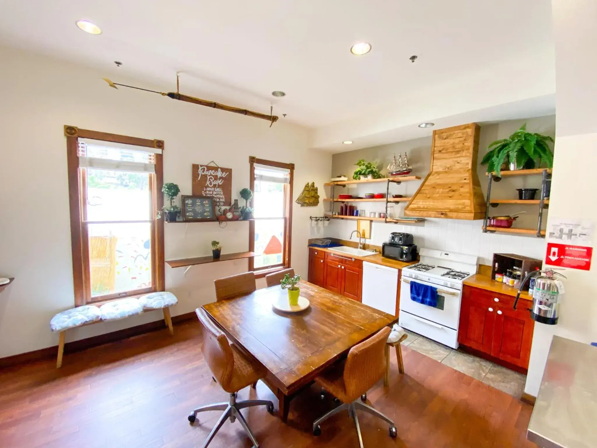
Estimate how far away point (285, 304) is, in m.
2.215
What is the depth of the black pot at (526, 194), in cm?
260.0
